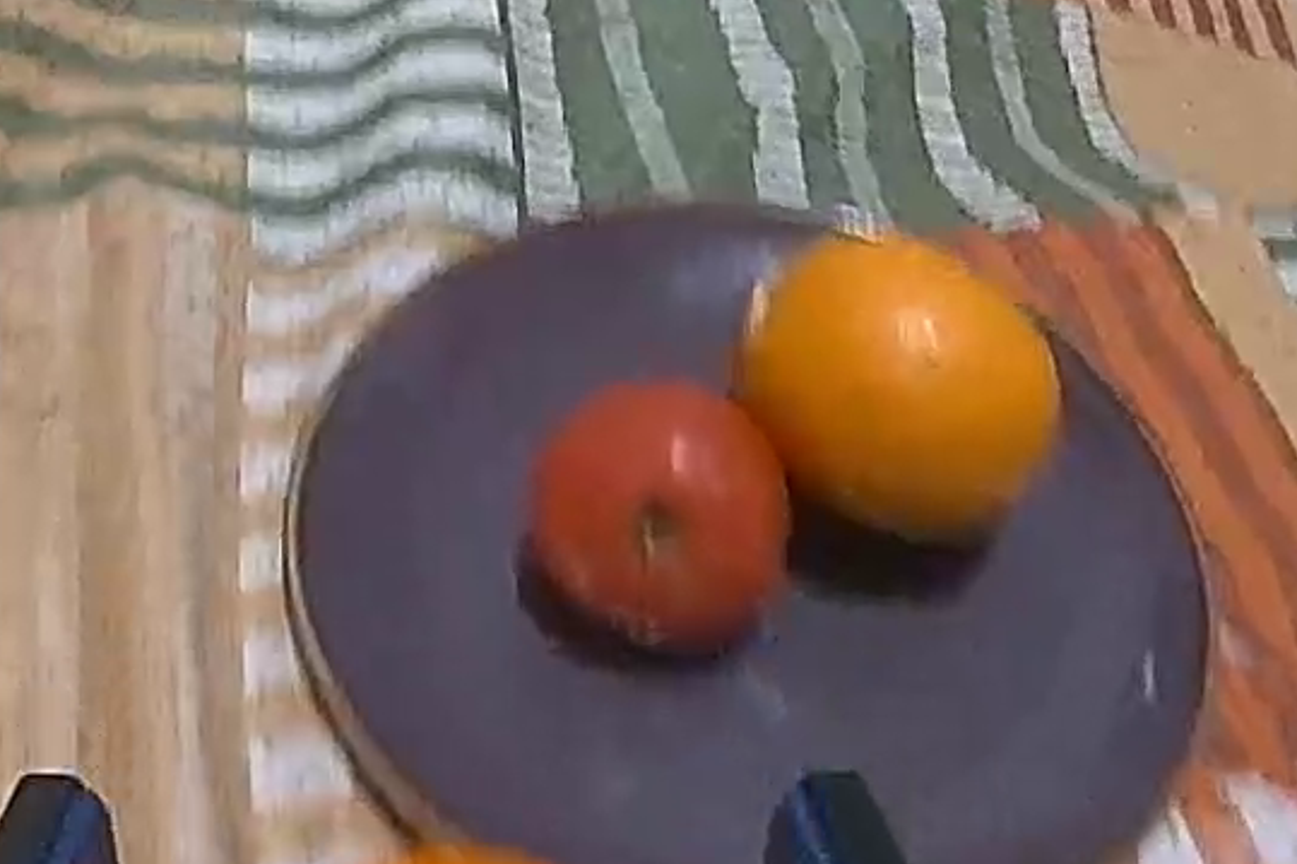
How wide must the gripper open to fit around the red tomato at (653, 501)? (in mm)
Roughly 48 mm.
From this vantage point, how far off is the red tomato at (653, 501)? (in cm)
26.9 cm from the camera.
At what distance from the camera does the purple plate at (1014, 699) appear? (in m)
Close to 0.285 m.
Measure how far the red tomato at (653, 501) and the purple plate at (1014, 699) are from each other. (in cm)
Around 9.1 cm, point to point.
